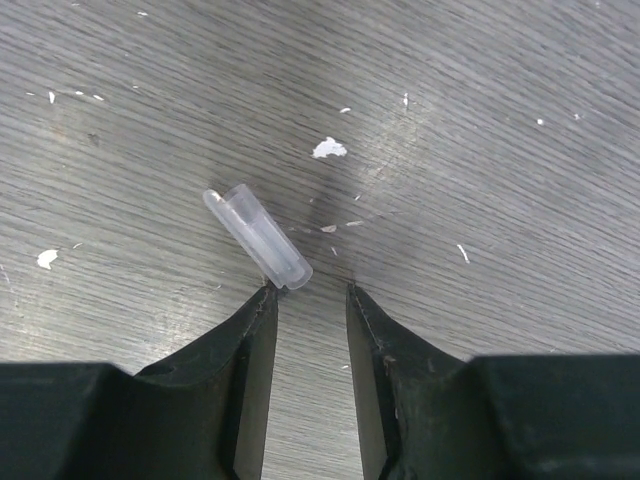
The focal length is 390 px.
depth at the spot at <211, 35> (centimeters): 10.8
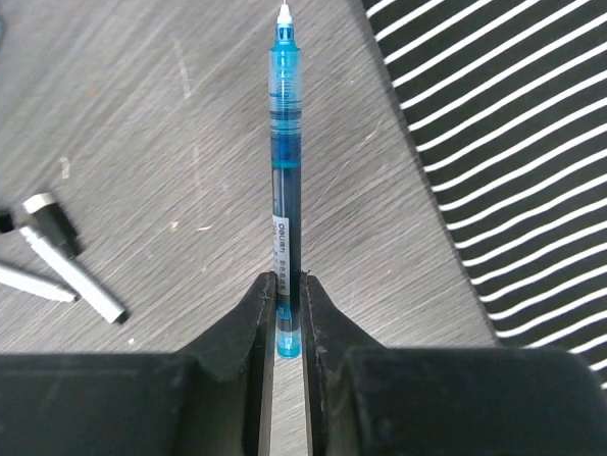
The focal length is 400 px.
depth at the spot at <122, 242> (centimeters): 23.0
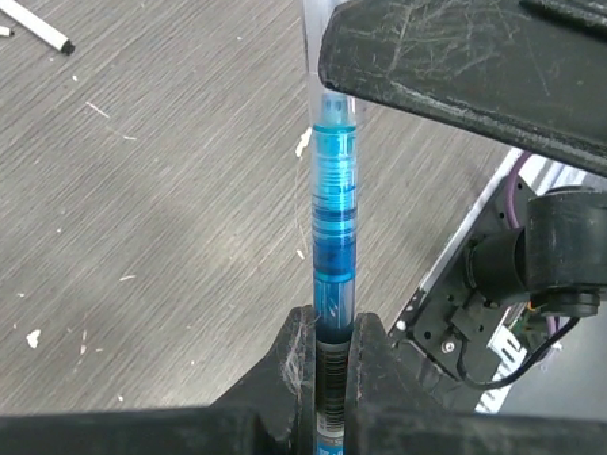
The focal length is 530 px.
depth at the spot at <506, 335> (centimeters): 46.8
